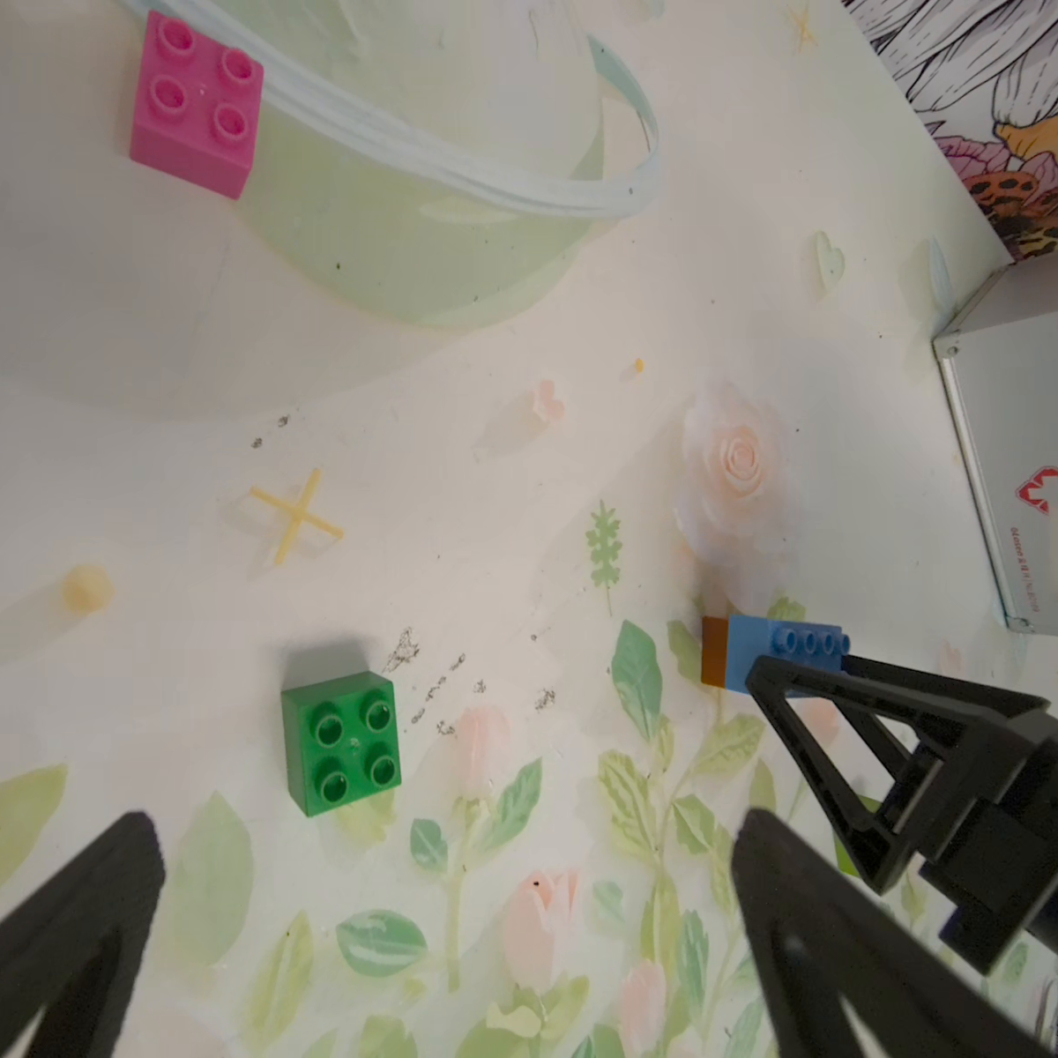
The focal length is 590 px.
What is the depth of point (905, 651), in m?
0.41
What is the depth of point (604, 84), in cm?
28.1
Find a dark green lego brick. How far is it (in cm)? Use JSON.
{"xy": [339, 714], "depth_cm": 17.9}
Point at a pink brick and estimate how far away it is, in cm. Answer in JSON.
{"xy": [203, 82], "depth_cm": 16.9}
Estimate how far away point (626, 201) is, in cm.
28.5
